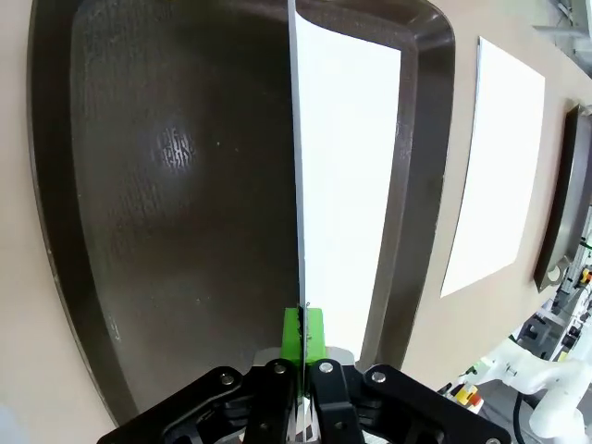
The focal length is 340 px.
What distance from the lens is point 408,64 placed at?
0.234m

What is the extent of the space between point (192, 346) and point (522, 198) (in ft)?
1.551

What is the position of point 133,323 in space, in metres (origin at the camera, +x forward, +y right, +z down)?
(0.199, -0.105, 0.065)

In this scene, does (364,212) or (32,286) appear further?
(364,212)

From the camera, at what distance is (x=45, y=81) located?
0.406ft

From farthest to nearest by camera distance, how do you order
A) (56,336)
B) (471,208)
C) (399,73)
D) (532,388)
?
1. (532,388)
2. (471,208)
3. (399,73)
4. (56,336)

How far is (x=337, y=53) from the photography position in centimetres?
20.5

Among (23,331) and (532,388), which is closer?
(23,331)

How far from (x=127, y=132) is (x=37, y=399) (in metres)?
0.213

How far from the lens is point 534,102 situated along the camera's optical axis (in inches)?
14.12

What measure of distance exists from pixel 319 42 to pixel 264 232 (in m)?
0.134

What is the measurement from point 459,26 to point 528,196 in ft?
1.003

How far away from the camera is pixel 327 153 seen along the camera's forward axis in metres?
0.227

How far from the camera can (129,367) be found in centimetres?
20.5

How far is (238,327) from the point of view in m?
0.242

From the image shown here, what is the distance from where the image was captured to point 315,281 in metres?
0.261

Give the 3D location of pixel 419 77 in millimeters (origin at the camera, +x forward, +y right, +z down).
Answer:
(241, 104, -121)

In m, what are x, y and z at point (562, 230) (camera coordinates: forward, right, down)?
(0.574, 0.608, 0.012)

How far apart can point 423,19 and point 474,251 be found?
0.951ft

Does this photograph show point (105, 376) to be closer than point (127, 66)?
No

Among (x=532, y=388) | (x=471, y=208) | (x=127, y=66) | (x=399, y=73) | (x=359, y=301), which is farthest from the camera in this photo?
(x=532, y=388)

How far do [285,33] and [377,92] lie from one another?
84 mm

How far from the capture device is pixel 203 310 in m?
0.223
